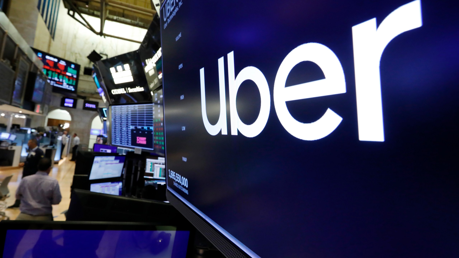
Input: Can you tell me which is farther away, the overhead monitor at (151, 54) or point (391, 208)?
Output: The overhead monitor at (151, 54) is further away.
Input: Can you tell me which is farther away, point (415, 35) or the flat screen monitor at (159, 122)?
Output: The flat screen monitor at (159, 122) is further away.
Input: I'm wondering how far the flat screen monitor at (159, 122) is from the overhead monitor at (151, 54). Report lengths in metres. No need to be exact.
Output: Straight line: 0.75 m.
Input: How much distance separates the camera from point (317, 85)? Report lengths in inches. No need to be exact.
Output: Its depth is about 37 in.
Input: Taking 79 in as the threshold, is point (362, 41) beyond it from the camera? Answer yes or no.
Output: No.
